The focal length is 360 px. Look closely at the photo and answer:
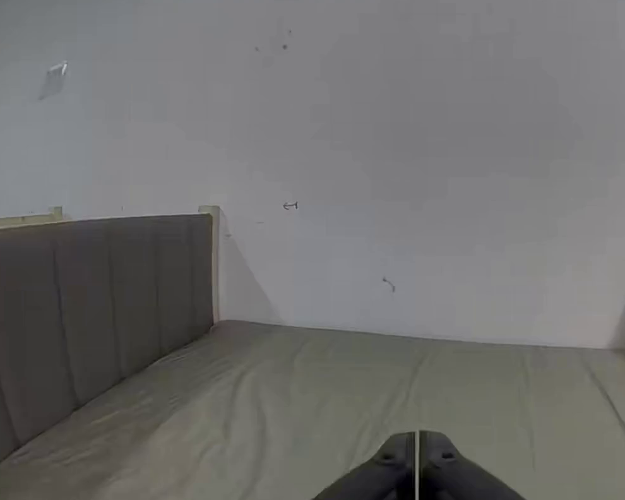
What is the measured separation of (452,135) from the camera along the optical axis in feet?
3.30

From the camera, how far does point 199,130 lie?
1.23m

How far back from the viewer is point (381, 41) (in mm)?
1036

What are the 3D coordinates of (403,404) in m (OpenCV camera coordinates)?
(0.171, 0.310, 0.657)

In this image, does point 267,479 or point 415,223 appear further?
point 415,223

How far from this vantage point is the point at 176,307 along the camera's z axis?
97.7 cm

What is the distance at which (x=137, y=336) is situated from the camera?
0.81 metres

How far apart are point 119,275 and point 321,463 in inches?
22.87

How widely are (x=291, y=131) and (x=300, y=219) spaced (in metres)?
0.28

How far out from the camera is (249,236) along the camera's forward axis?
47.44 inches

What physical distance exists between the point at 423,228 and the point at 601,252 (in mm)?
612

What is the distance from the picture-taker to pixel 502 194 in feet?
3.21

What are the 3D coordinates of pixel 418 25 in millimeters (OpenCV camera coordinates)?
(290, -741, 998)

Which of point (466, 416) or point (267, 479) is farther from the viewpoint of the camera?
point (466, 416)

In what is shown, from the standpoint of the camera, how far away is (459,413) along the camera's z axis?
1.985ft

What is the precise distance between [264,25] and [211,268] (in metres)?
0.85

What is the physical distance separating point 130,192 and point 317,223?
778 mm

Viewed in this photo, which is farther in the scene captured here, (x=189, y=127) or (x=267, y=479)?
(x=189, y=127)

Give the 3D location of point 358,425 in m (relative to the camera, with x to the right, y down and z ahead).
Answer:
(0.071, 0.313, 0.590)

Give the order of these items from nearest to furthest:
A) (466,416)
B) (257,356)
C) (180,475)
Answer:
(180,475), (466,416), (257,356)

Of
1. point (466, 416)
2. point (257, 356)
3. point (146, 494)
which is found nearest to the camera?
point (146, 494)

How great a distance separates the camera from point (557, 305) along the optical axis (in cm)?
95.2

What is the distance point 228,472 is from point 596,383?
0.88 meters
